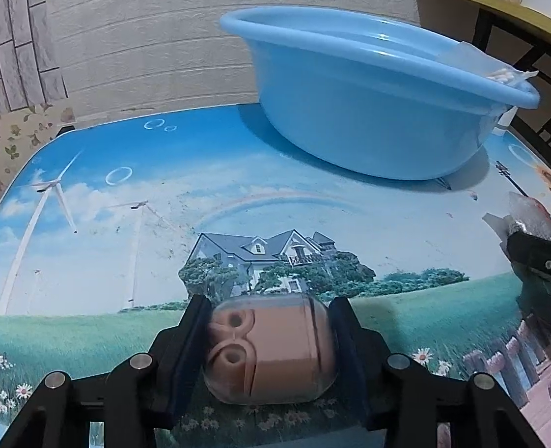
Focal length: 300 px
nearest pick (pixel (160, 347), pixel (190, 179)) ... Pixel (160, 347)
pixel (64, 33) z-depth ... 49.0cm
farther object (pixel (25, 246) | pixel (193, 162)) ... Pixel (193, 162)
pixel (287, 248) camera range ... 15.7cm
